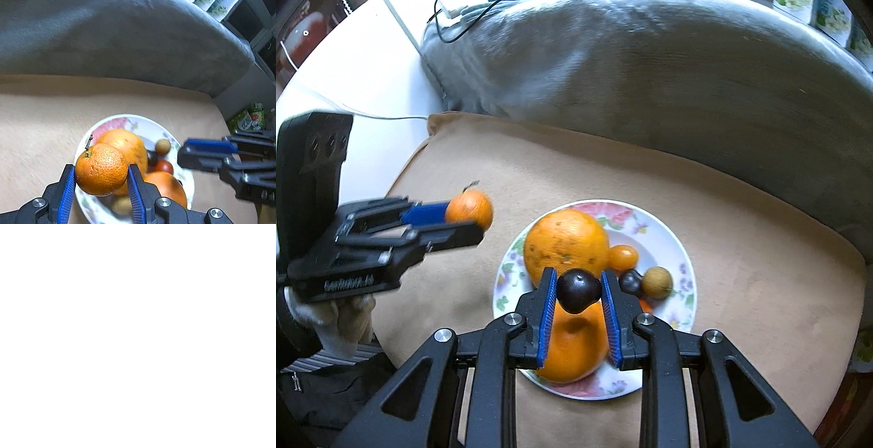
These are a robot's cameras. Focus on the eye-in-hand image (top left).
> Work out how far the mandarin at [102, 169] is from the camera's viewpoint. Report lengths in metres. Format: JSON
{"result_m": 0.098}
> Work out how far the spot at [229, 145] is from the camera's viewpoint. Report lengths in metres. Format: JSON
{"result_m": 0.164}
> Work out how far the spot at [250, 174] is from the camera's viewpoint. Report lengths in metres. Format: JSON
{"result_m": 0.116}
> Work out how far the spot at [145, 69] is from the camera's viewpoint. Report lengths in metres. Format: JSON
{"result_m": 0.311}
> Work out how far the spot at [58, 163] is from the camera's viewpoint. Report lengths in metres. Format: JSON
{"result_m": 0.192}
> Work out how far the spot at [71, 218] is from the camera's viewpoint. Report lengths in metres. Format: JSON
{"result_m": 0.162}
